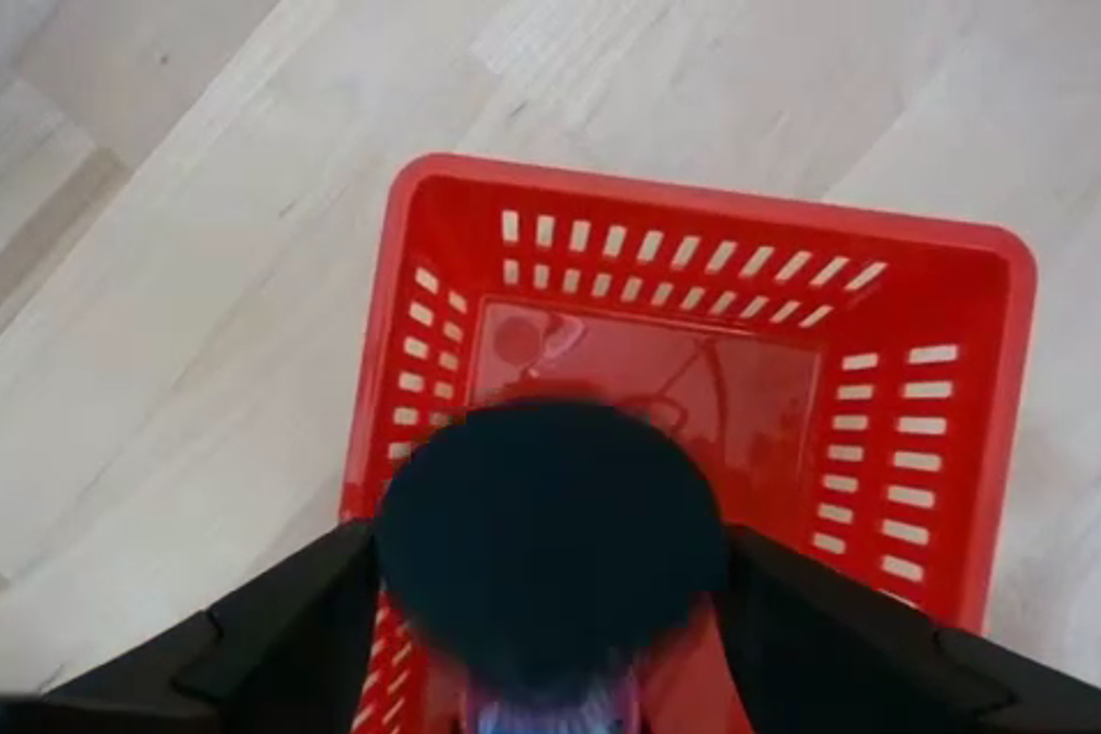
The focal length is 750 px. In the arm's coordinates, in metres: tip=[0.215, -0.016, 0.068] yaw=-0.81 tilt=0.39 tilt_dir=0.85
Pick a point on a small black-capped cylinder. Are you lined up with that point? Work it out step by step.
Small black-capped cylinder: at (545, 555)
Going straight down, the gripper lands at: (542, 553)
Error right in the picture: about -0.001 m
Error up in the picture: about 0.002 m
Picture right, in the arm's axes = (cos(yaw), sin(yaw)) = (cos(-0.81), sin(-0.81)) = (0.689, -0.724)
Picture up, in the arm's axes = (-sin(yaw), cos(yaw)) = (0.724, 0.689)
Move = error right * picture right + error up * picture up = -0.001 * (0.689, -0.724) + 0.002 * (0.724, 0.689) = (0.001, 0.002) m
Goal = tip + move = (0.215, -0.016) + (0.001, 0.002) = (0.216, -0.014) m
Distance to move = sqrt(0.001^2 + 0.002^2) = 0.002 m
Lined up (within 0.02 m)? 0.002 < 0.02, so yes
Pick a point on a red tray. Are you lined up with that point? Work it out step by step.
Red tray: at (929, 301)
Going straight down, the gripper lands at: (542, 553)
Error right in the picture: about 0.077 m
Error up in the picture: about 0.043 m
Picture right, in the arm's axes = (cos(yaw), sin(yaw)) = (cos(-0.81), sin(-0.81)) = (0.689, -0.724)
Picture up, in the arm's axes = (-sin(yaw), cos(yaw)) = (0.724, 0.689)
Move = error right * picture right + error up * picture up = 0.077 * (0.689, -0.724) + 0.043 * (0.724, 0.689) = (0.084, -0.026) m
Goal = tip + move = (0.215, -0.016) + (0.084, -0.026) = (0.299, -0.042) m
Distance to move = sqrt(0.084^2 + (-0.026)^2) = 0.088 m
Lined up (within 0.02 m)? 0.088 >= 0.02, so no
